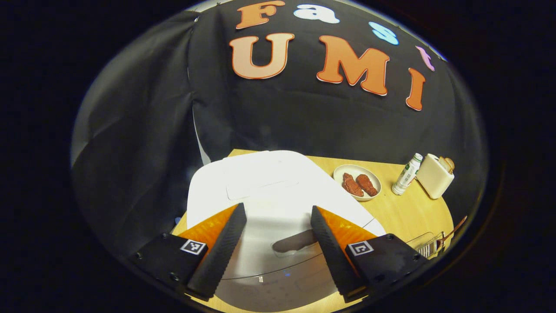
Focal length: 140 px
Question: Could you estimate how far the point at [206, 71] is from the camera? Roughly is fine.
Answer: 21 inches

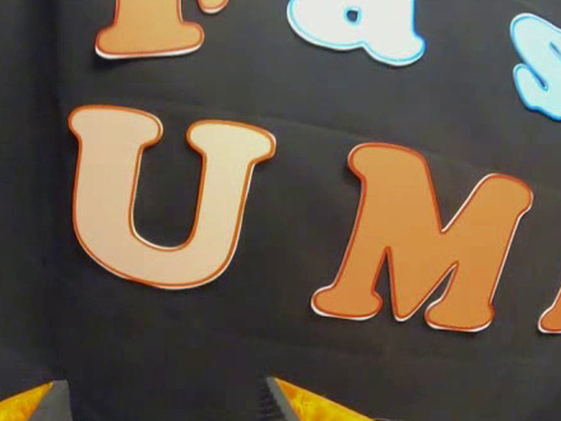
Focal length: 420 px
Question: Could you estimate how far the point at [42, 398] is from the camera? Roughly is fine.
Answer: 4 inches

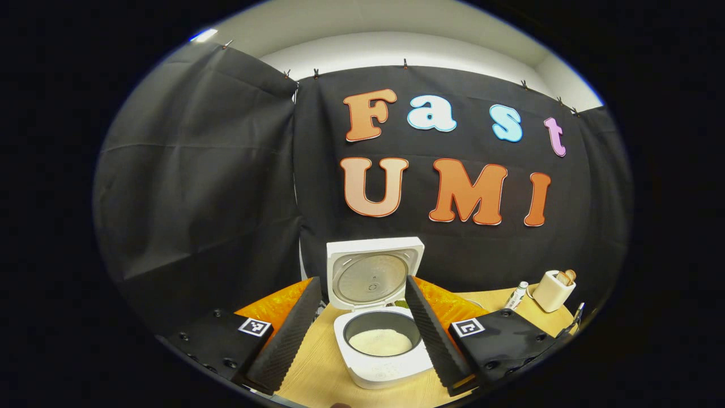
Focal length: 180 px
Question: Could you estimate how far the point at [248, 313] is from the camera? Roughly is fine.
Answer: 3 inches

